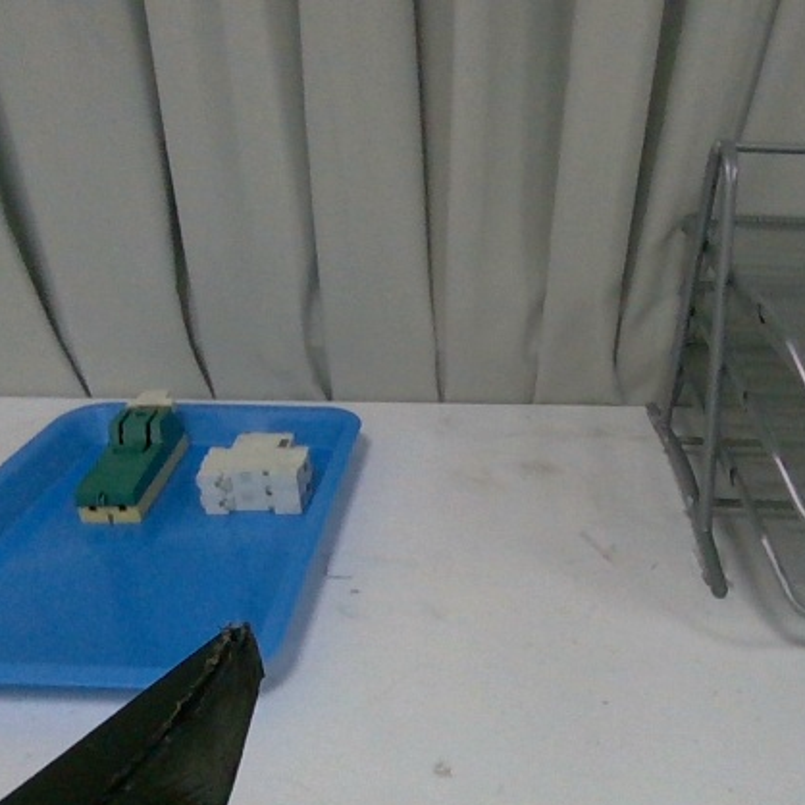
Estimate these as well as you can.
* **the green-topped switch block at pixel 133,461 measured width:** 0.054 metres.
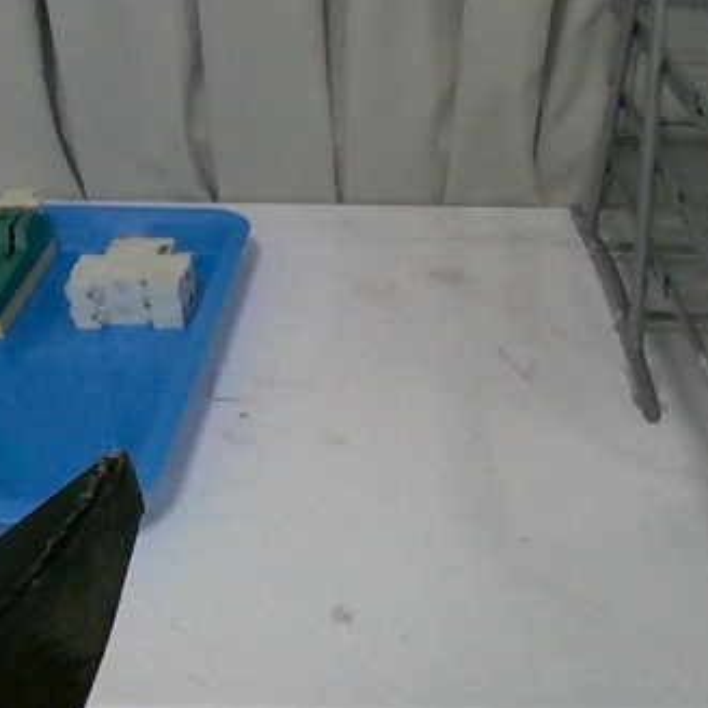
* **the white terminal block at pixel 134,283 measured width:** 0.084 metres.
